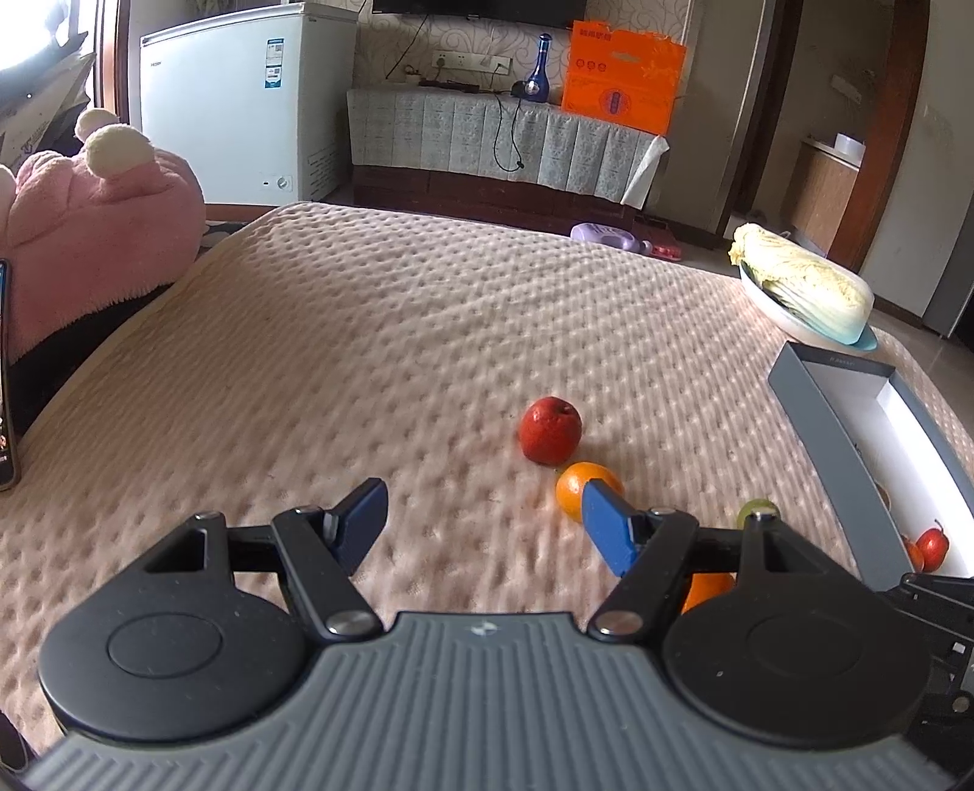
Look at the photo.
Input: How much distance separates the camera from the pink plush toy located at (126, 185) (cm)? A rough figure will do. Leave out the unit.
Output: 24
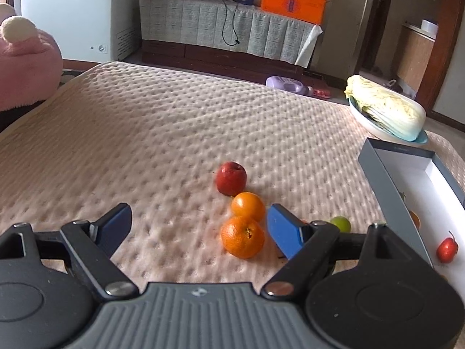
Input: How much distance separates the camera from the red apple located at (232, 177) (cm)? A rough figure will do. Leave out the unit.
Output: 28
